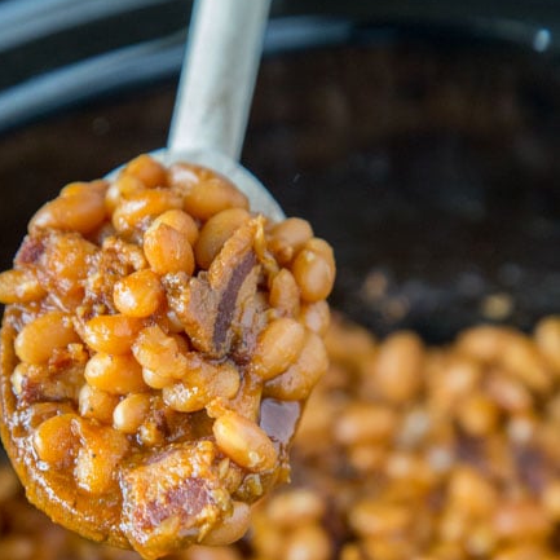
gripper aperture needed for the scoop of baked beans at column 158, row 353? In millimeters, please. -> 72 millimeters
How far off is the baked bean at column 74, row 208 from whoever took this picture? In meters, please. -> 0.315 meters
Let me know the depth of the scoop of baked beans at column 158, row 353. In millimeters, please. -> 295 millimeters
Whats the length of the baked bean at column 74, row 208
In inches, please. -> 0.6 inches
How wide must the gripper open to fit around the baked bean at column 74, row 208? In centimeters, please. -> 0.9 centimeters
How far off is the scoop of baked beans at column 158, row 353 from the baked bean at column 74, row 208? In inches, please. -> 1.5 inches
